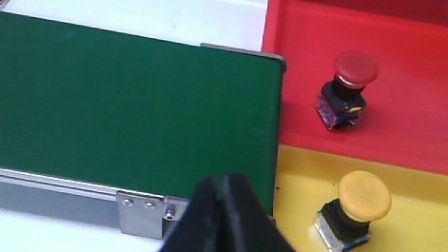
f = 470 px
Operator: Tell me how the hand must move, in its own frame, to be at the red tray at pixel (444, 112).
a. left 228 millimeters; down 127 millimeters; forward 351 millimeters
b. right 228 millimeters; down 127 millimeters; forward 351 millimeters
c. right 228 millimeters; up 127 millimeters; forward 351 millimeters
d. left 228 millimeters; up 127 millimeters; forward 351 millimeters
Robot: b. right 228 millimeters; down 127 millimeters; forward 351 millimeters
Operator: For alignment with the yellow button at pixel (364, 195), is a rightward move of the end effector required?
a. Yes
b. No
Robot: a. Yes
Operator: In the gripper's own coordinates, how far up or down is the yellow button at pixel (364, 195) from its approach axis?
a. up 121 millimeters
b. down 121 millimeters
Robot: b. down 121 millimeters
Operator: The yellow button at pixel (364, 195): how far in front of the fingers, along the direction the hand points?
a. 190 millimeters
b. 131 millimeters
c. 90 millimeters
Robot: a. 190 millimeters
